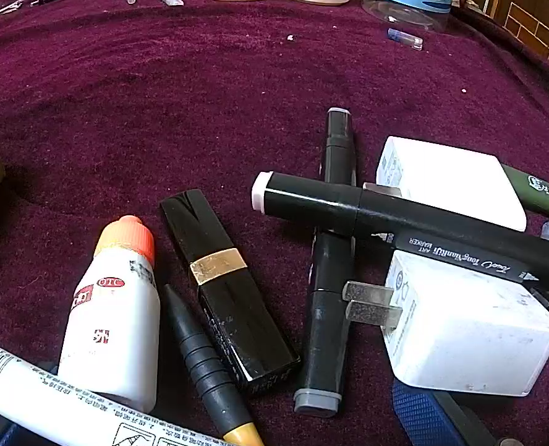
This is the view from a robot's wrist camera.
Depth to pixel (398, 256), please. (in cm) 12 centimeters
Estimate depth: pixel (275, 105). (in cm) 21 centimeters
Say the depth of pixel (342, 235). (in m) 0.13 meters
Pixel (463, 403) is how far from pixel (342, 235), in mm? 73 millimeters
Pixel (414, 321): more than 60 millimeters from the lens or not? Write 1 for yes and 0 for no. 1
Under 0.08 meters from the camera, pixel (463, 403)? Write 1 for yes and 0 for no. 0
